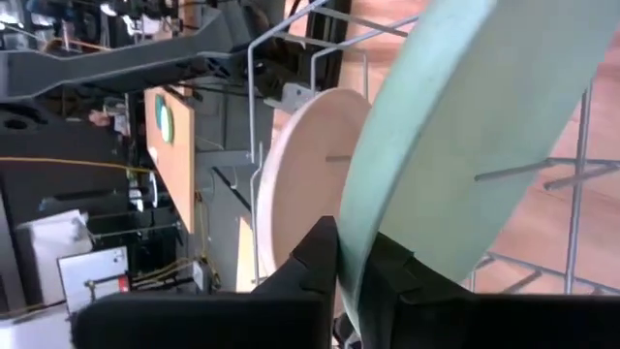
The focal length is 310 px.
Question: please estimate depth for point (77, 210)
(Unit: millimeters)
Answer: about 3334 mm

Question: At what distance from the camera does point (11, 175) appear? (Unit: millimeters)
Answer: about 3086 mm

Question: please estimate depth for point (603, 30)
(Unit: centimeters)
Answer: about 13.9 cm

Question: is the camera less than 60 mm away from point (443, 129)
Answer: no

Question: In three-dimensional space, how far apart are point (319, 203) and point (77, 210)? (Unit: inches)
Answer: about 158.2 in

